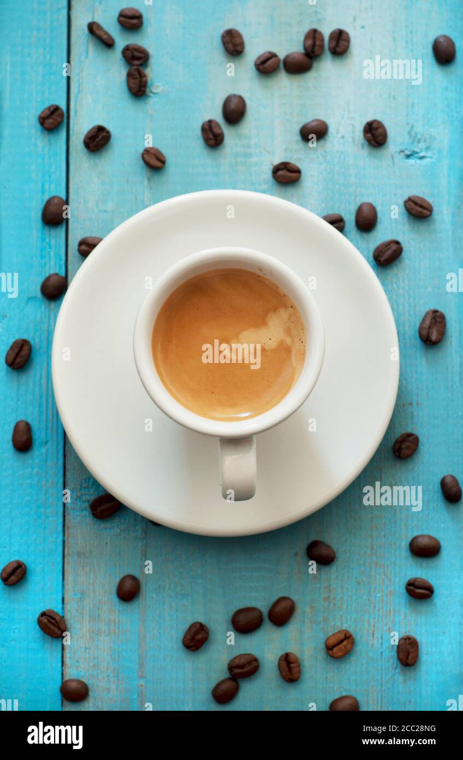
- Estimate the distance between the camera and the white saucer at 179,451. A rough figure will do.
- about 42 centimetres
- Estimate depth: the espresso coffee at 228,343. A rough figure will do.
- about 41 centimetres
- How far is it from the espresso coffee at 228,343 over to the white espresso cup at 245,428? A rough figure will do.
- about 4 centimetres
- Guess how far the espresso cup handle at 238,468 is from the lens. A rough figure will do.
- about 38 centimetres
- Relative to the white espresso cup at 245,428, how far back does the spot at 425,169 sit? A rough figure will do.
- about 8 centimetres
